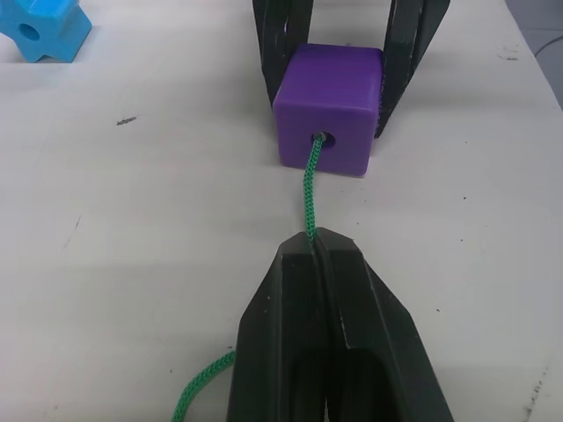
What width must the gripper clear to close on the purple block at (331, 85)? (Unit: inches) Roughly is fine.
1
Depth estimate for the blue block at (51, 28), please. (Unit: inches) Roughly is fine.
6
